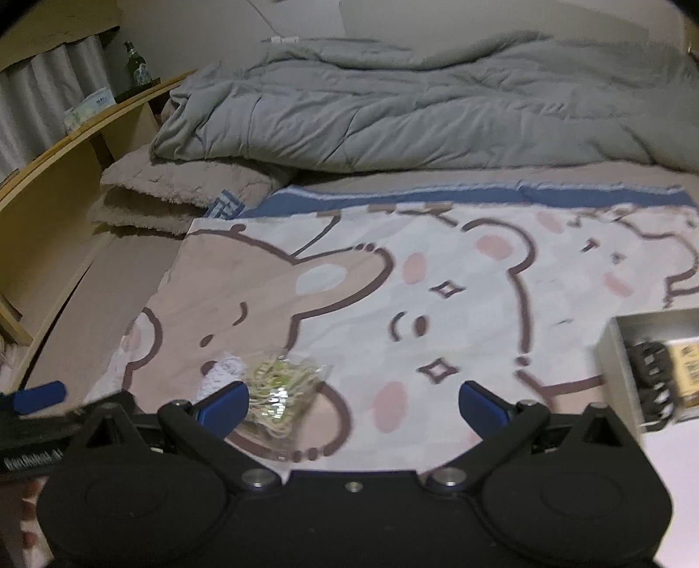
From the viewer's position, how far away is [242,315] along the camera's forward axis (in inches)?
15.70

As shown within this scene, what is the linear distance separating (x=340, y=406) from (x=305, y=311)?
0.133m

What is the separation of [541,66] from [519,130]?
1.163 feet

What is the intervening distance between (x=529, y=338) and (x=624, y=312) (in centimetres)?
13.5

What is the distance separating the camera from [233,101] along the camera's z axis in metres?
0.534

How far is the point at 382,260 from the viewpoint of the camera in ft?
1.317

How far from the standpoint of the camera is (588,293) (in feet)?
1.003

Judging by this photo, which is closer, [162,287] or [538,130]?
[162,287]

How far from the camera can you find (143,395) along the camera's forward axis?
328 millimetres

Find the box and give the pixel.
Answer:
(646,371)

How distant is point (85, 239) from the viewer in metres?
0.692

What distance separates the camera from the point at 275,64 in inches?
26.14

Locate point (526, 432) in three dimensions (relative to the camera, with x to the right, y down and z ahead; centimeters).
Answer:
(4.3, 3.3, 7.0)

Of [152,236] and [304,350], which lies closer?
[304,350]

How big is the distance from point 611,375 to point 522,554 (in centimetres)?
27.4

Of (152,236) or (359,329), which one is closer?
(359,329)

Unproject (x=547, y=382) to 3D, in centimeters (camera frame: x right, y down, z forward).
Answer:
(17.4, 7.2, 25.5)

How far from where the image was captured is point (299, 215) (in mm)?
487
